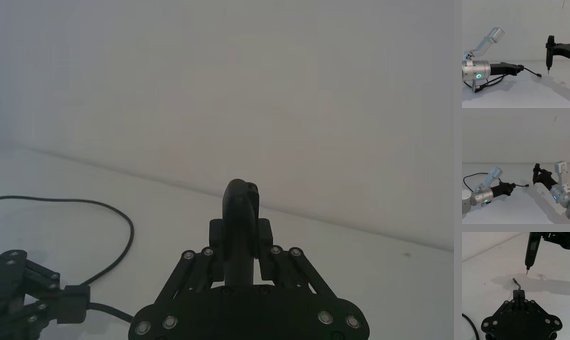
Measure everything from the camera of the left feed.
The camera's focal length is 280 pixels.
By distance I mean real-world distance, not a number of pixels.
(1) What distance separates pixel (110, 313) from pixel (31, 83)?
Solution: 54.8 centimeters.
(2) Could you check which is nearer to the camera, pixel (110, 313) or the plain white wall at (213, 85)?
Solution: Pixel (110, 313).
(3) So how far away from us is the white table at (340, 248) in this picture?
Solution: 42.4 centimeters.
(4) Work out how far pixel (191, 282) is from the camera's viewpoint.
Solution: 12.7 centimeters.
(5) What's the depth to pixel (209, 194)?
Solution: 56.0 centimeters.
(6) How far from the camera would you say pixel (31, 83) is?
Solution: 60.4 centimeters.
